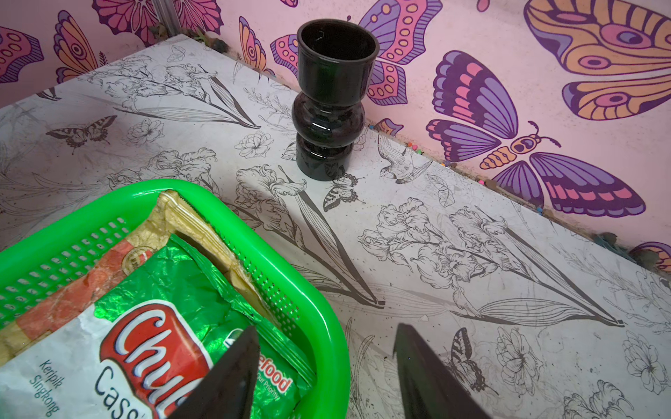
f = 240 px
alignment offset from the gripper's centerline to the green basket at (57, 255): left 8.8 inches, down 1.2 inches
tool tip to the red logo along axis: 2.0 inches
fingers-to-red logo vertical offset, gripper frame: down 3.1 inches
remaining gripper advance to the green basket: 3.5 inches
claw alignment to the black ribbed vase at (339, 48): right 0.3 inches, up 4.7 inches
